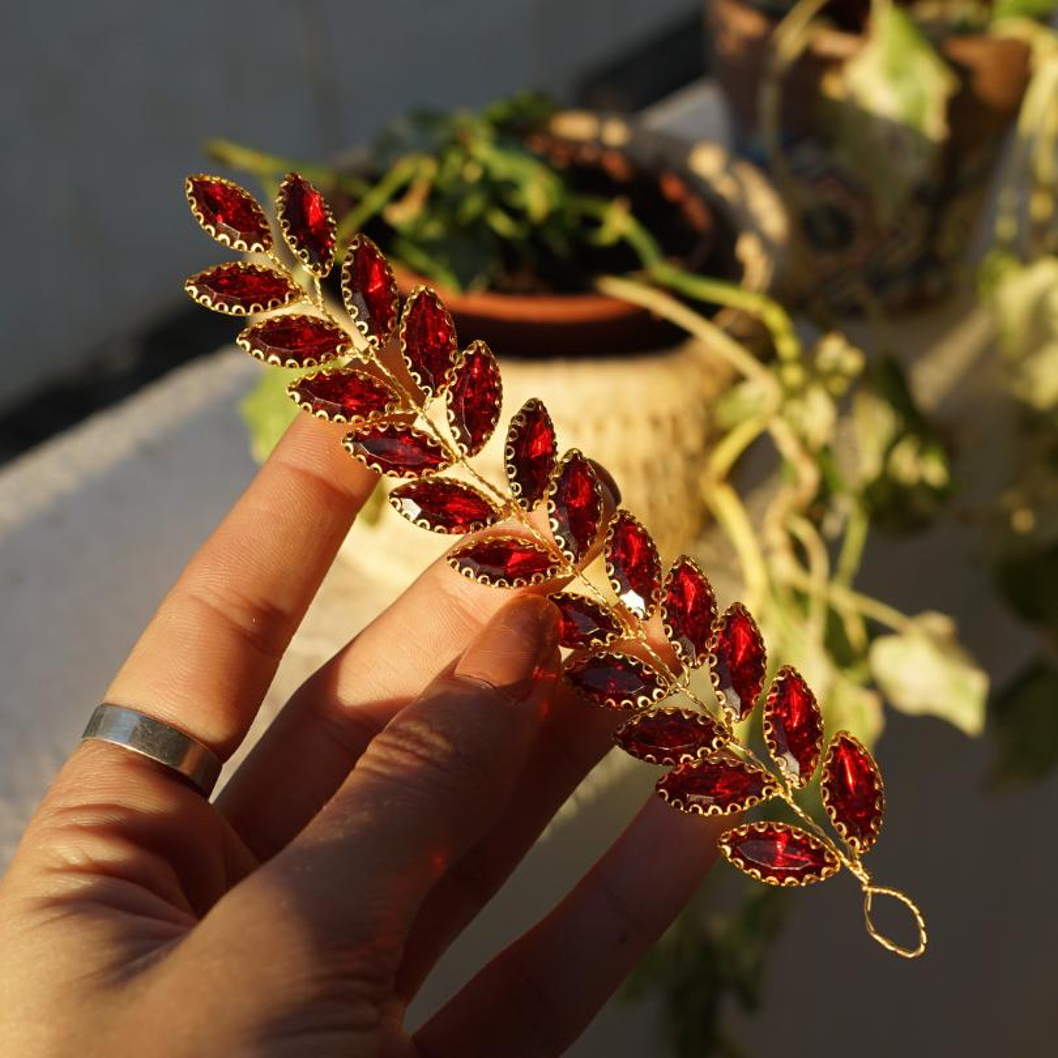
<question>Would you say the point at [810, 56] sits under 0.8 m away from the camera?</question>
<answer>Yes.</answer>
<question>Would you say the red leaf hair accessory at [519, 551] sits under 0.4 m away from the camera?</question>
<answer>Yes.</answer>
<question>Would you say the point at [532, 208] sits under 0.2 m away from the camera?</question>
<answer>No.</answer>
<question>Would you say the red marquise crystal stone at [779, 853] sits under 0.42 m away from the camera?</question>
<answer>Yes.</answer>
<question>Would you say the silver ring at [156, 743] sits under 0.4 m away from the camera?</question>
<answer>Yes.</answer>
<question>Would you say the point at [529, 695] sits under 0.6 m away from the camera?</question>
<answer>Yes.</answer>
